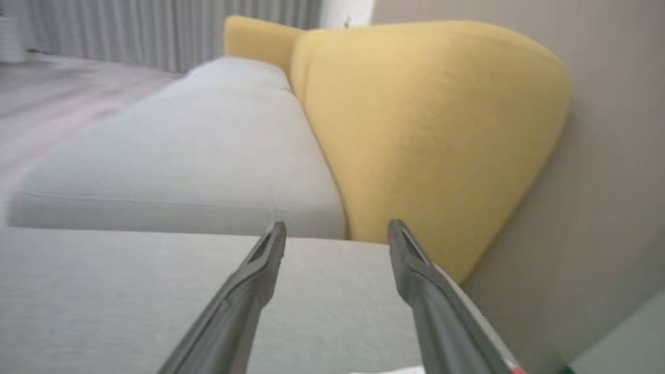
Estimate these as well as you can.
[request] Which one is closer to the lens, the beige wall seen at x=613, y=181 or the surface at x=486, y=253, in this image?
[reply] the beige wall seen at x=613, y=181
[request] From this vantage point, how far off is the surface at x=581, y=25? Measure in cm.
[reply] 42.1 cm
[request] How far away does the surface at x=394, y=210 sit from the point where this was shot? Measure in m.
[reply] 0.463 m
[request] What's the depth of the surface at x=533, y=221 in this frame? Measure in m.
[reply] 0.491 m
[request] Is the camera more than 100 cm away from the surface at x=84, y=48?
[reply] yes
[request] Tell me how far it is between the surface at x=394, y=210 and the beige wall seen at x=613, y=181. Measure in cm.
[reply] 34.1 cm
